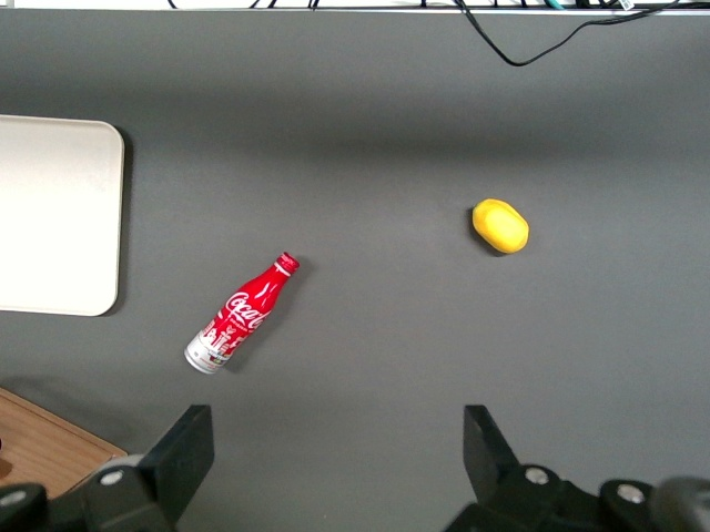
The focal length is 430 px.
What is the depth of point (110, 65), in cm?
57.2
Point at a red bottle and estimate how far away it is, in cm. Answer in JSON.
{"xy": [250, 305], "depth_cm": 52.4}
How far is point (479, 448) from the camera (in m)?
0.12
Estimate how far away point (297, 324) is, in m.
0.59
